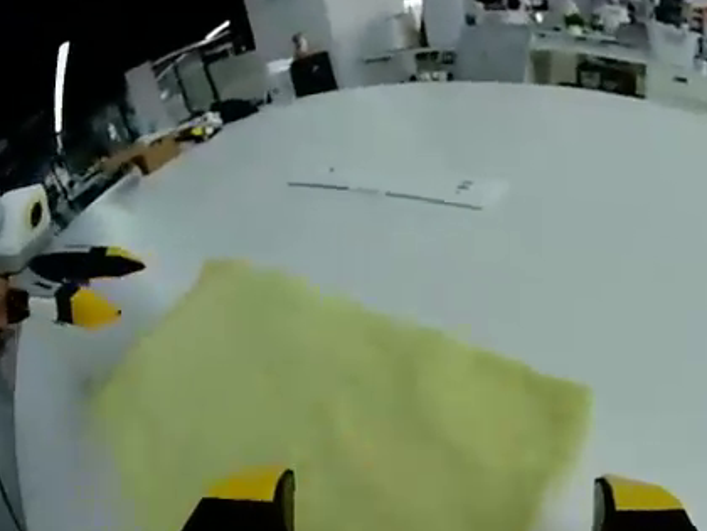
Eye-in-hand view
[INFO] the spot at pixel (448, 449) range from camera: 15.1 cm
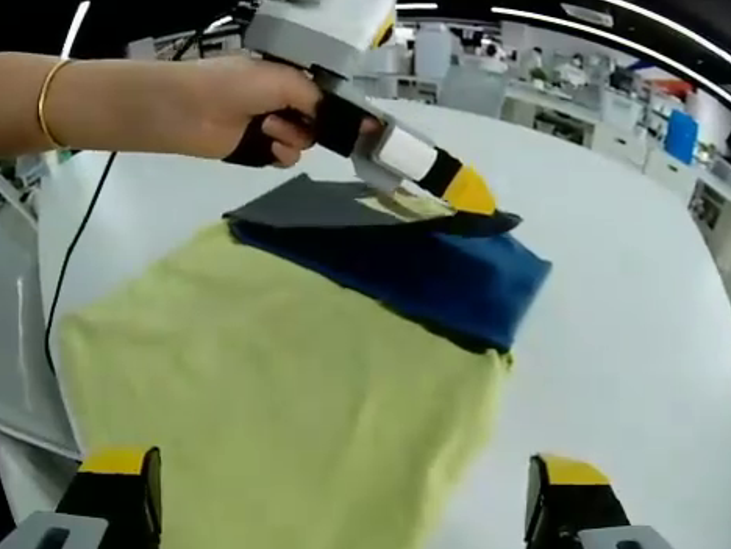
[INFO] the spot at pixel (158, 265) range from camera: 30.7 cm
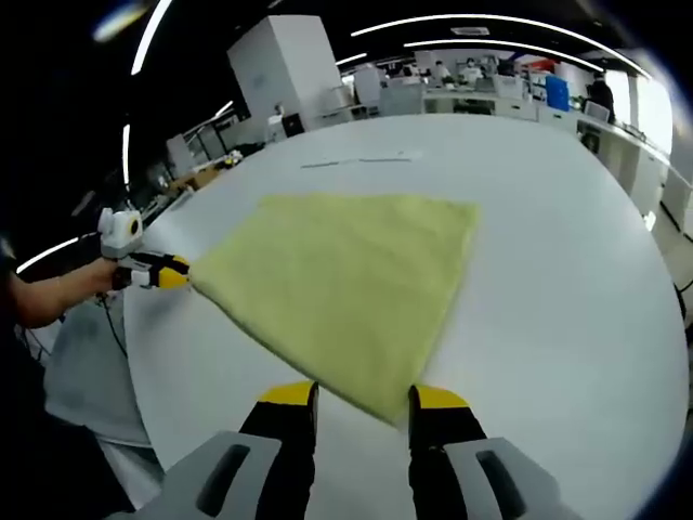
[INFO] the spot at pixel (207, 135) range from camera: 403.6 cm
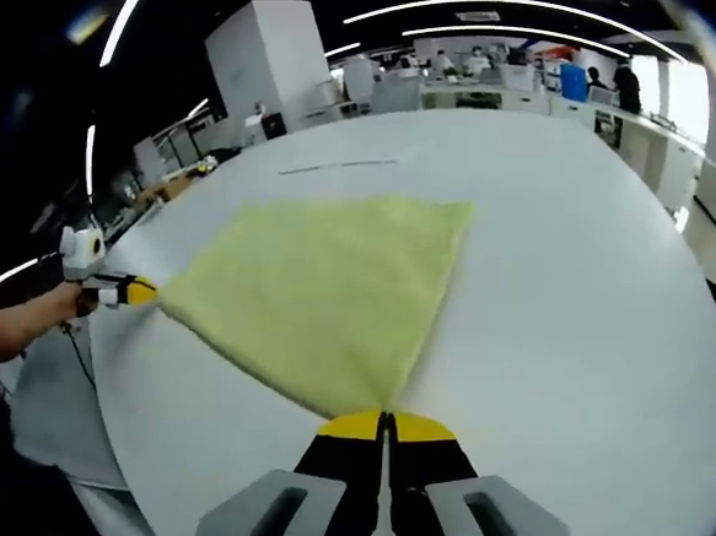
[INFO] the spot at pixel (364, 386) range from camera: 13.2 cm
